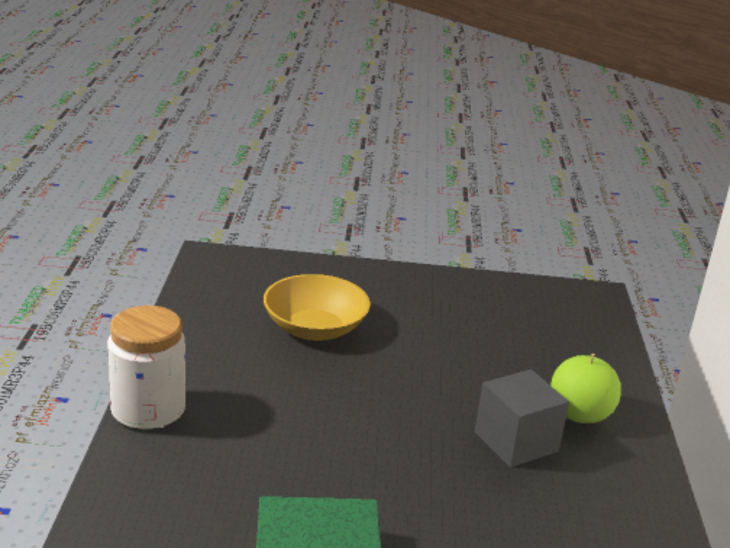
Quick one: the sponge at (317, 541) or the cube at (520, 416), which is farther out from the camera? The cube.
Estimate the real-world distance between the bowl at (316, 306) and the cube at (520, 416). ~33.0 cm.
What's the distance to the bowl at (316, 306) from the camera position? ~120.9 cm.
